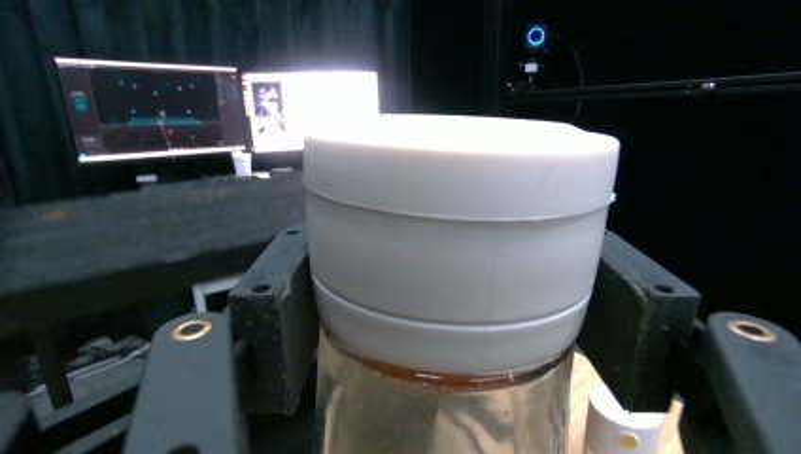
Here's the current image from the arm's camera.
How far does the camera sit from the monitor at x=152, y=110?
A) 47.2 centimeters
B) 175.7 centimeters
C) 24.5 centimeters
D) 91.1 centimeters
B

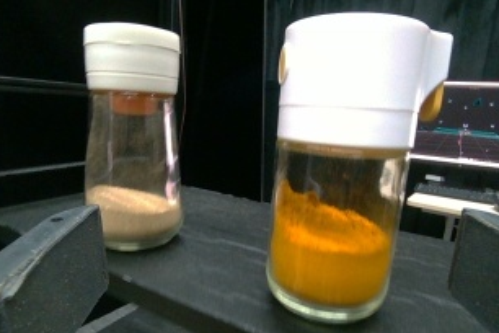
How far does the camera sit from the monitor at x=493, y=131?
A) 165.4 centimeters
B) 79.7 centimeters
A

